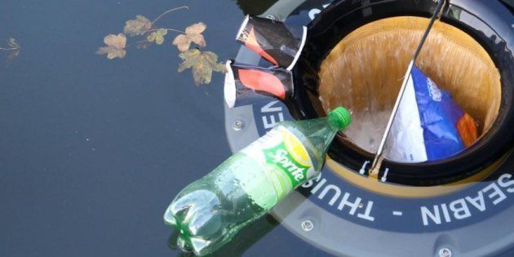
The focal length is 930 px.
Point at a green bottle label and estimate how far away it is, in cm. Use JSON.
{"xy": [281, 160], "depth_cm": 130.6}
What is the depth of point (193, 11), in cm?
155.4
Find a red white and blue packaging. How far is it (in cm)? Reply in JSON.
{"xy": [428, 124], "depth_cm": 154.1}
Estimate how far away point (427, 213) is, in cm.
132.5
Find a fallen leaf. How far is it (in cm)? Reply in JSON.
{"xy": [201, 64], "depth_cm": 150.1}
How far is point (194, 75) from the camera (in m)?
1.496
